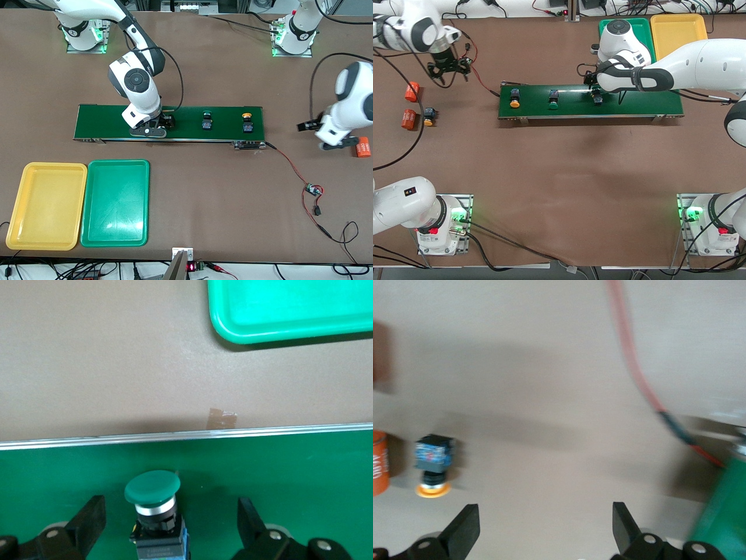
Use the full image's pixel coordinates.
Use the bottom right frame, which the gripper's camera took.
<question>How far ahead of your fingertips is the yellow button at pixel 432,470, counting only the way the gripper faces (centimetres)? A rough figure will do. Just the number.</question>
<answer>13</answer>
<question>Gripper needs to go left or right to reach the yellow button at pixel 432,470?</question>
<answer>left</answer>
